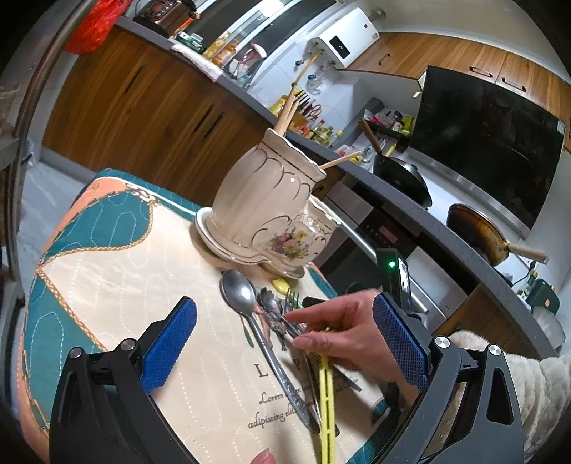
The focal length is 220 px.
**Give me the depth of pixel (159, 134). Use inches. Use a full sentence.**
The camera is separated from pixel (159, 134) by 31.6 in.

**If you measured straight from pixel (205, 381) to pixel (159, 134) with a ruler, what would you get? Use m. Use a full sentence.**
The actual distance between pixel (205, 381) and pixel (159, 134) is close to 1.024 m.

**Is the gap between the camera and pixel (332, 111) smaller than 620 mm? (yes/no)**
No.

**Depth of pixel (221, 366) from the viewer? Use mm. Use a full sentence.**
Looking through the camera, pixel (221, 366) is about 135 mm away.

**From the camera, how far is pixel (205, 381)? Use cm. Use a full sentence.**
From the lens, pixel (205, 381) is about 11.4 cm away.

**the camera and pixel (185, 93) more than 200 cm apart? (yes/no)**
No.

